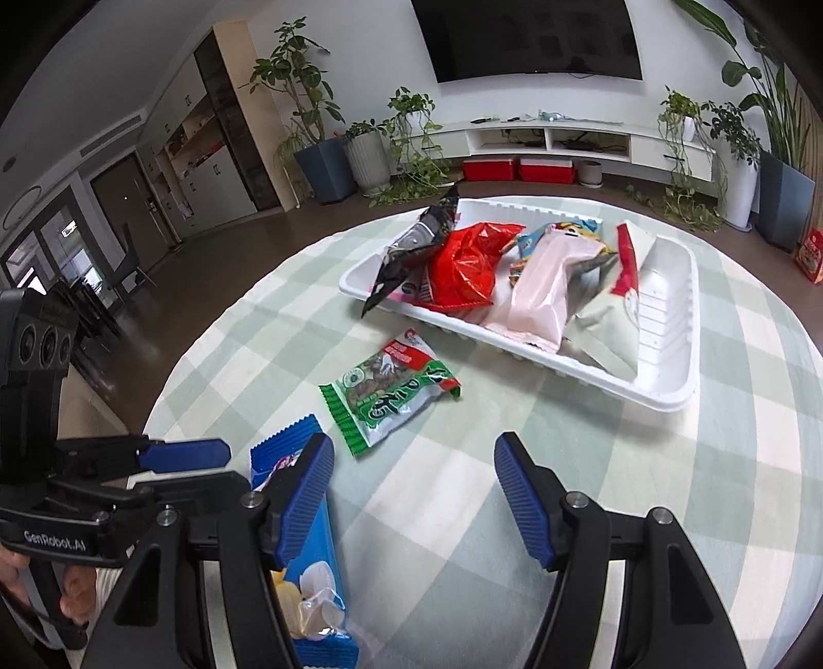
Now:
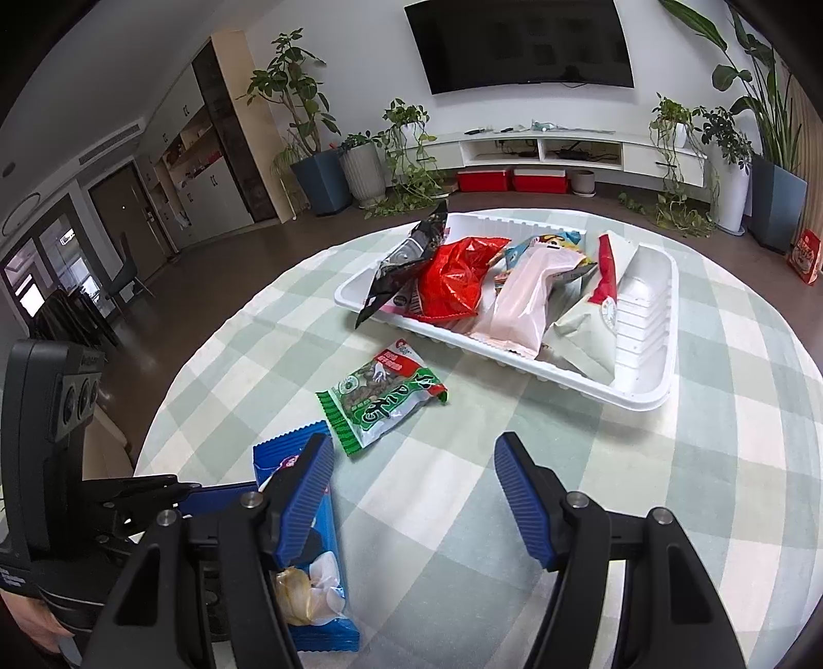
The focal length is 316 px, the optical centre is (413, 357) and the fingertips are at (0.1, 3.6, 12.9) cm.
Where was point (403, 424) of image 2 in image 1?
[413, 421]
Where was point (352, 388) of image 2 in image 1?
[357, 381]
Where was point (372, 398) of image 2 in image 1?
[379, 393]
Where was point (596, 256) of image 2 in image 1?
[616, 245]
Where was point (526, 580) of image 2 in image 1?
[542, 591]
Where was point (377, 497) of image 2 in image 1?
[385, 501]
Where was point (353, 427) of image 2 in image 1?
[359, 424]
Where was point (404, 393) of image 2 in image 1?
[414, 388]
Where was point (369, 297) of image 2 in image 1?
[376, 284]
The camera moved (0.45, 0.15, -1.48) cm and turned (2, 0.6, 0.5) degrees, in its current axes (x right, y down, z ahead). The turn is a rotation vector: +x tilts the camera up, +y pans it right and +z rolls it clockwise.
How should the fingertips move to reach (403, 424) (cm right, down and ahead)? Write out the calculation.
Same point in image 1: (413, 421)
Lens distortion: small
Without the rotation = (413, 421) rotated by (-2, -0.6, -0.5) degrees = (410, 433)
Shift in y = 433 - 424 = 9 px, too small to triangulate
Estimated depth: about 19.9 cm
Right of the camera = (x - centre x) * depth / focal length = (403 - 413) * 19.9 / 316 = -0.6 cm
Down from the camera = (y - centre y) * depth / focal length = (424 - 357) * 19.9 / 316 = 4.2 cm
From the fingertips = (right, down, depth) - fingertips = (-0.6, 4.2, 19.9) - (0.1, 3.6, 12.9) = (-0.7, 0.6, 7.0) cm
If I closed now, would that point be between the fingertips? no
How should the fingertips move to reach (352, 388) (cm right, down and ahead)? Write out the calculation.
Same point in image 1: (357, 381)
Lens distortion: small
Without the rotation = (357, 381) rotated by (-2, -0.6, -0.5) degrees = (354, 393)
Shift in y = 393 - 388 = 5 px, too small to triangulate
Estimated depth: about 22.6 cm
Right of the camera: about -4.5 cm
Down from the camera: about 2.3 cm
From the fingertips = (right, down, depth) - fingertips = (-4.5, 2.3, 22.6) - (0.1, 3.6, 12.9) = (-4.6, -1.3, 9.7) cm
If I closed now, would that point be between the fingertips? no
